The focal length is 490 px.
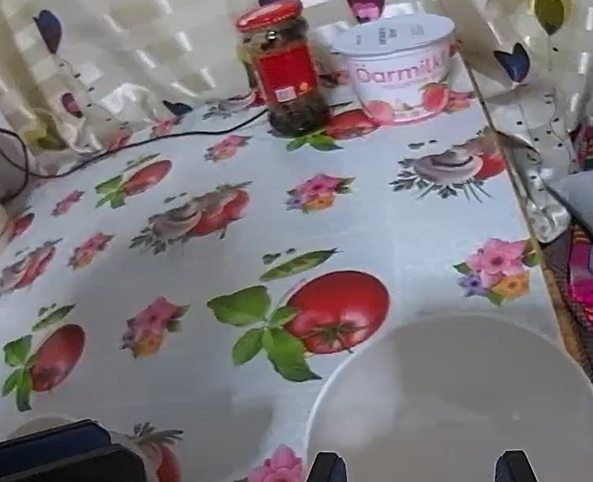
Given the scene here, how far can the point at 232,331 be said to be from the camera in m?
0.32

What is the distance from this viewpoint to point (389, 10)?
54.8 cm

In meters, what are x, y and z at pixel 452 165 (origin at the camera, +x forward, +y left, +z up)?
(0.380, -0.122, 0.063)

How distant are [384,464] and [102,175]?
0.57 m

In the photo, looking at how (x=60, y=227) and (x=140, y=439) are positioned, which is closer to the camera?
(x=140, y=439)

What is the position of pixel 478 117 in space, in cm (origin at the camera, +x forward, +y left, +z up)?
(42.0, -16.0, 11.9)

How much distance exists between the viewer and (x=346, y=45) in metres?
0.44

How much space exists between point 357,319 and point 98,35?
19.66 inches

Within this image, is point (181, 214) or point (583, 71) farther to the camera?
point (583, 71)

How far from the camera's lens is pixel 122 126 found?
0.67 metres

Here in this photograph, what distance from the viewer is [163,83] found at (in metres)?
0.62

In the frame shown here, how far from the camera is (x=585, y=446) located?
0.445 ft

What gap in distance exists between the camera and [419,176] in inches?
14.94

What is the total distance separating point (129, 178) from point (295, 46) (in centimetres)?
26.1

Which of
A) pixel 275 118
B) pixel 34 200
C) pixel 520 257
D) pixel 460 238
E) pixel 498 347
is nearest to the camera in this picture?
pixel 498 347

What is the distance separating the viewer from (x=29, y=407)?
0.34m

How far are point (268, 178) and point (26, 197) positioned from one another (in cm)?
49.4

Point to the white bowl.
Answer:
(458,435)
